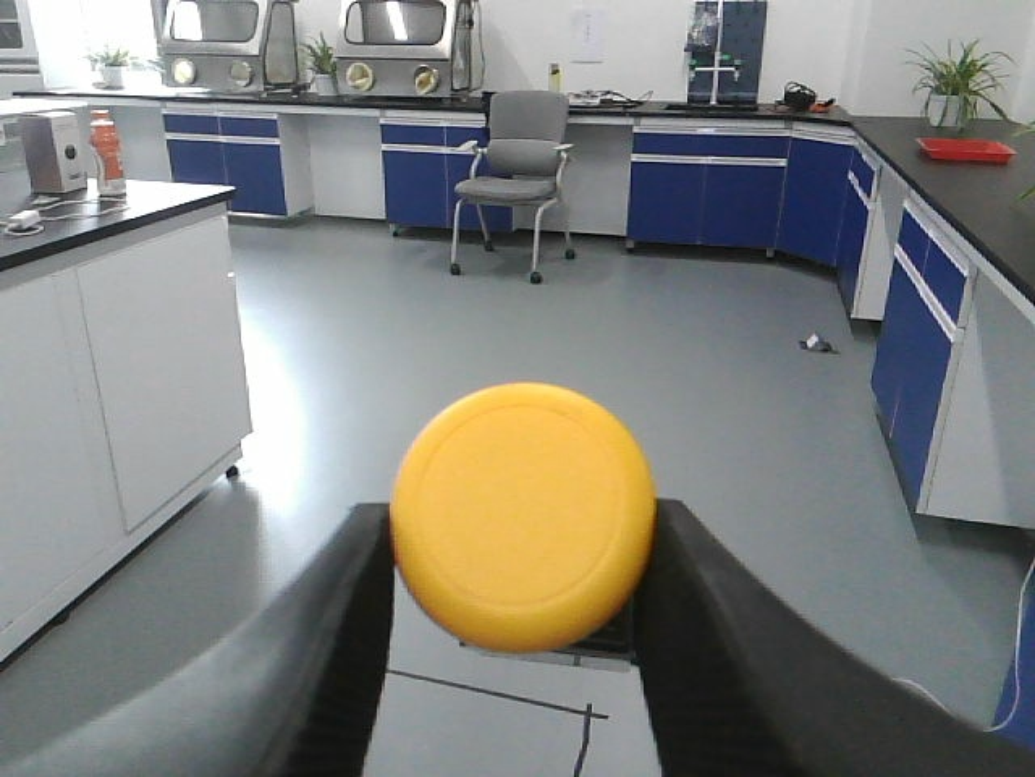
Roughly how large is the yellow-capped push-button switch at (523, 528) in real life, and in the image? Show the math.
Actual size ≈ 3.8 cm
Edges: (523, 384), (523, 651)
Size in the image = 651 - 384 = 267 px
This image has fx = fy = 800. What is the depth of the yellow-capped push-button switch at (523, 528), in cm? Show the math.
Depth = focal length · actual size / size in the image = 800 · 3.8 / 267 = 11.4 cm
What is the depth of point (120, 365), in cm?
175.1
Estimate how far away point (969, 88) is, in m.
3.42
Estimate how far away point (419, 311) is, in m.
3.53
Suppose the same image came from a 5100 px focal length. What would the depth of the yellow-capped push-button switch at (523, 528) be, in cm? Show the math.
Depth = focal length · actual size / size in the image = 5100 · 3.8 / 267 = 72.6 cm
